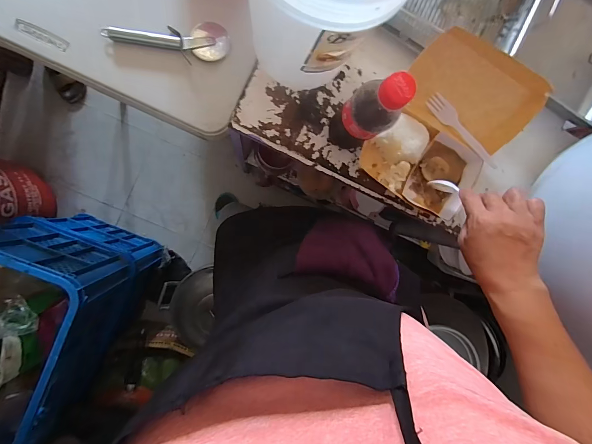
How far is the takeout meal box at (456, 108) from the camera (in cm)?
45.7
